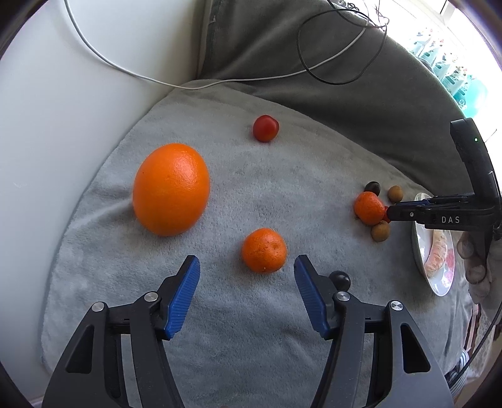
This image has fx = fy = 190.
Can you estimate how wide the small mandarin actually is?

3.6 centimeters

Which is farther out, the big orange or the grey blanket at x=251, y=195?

the grey blanket

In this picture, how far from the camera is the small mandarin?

14.1 centimeters

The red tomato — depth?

21.1 centimeters

